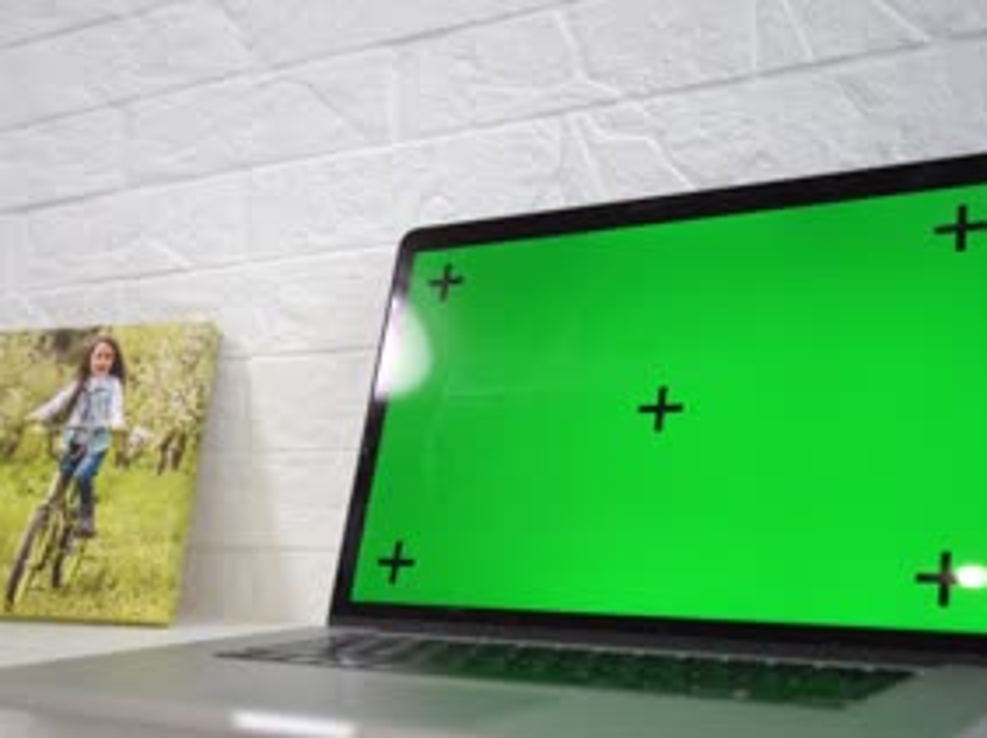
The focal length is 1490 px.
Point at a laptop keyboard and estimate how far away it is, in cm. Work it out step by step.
Location: (593, 669)
Edge pixels: (222, 655), (908, 676)
Apparent size = sqrt((908 - 222)^2 + (676 - 655)^2) = 686 px
Physical size ≈ 27.9 cm
Depth = focal length * physical size / apparent size = 1490 * 27.9 / 686 = 60.6 cm
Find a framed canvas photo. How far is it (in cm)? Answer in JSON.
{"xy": [64, 473], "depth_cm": 93.6}
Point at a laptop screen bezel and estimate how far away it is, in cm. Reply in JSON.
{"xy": [757, 631], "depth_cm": 66.3}
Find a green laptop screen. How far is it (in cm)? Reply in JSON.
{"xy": [715, 417], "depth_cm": 70.5}
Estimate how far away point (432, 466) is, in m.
0.781
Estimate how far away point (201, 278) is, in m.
0.986
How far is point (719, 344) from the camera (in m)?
0.716
